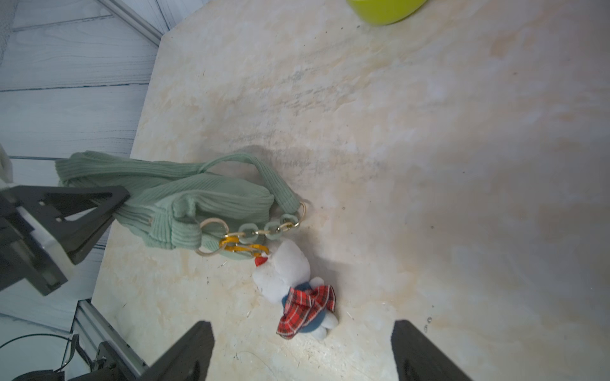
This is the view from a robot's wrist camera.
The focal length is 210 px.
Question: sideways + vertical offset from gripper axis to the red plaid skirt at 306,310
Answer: It's 3 mm right and 72 mm down in the gripper's frame.

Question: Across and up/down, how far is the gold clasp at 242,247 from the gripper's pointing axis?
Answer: To line the gripper up with the gold clasp at 242,247 in its own frame, it should move 62 mm left and 47 mm down.

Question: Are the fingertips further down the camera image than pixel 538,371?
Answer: No.

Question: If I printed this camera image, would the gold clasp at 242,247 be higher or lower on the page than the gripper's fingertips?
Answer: The gold clasp at 242,247 is higher in the camera image.

